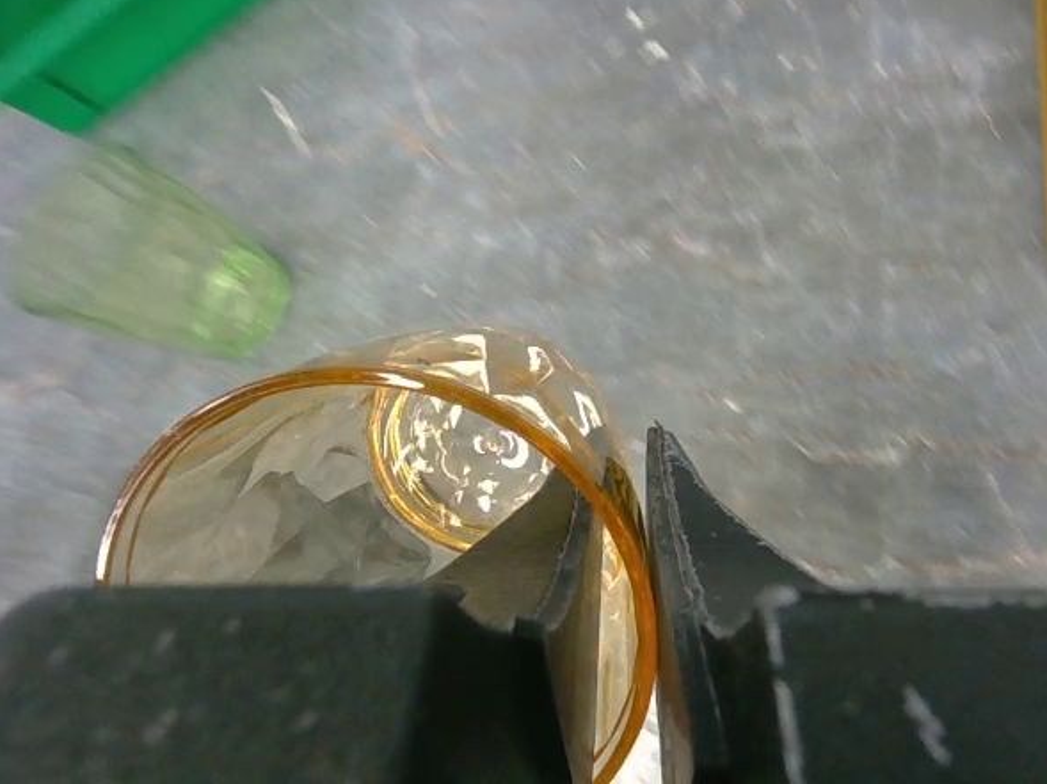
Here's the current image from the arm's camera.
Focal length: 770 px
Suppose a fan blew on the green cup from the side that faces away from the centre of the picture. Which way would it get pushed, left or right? right
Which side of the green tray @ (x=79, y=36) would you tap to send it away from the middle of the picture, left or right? right
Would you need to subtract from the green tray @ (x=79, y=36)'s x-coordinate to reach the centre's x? no
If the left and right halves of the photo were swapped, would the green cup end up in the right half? yes
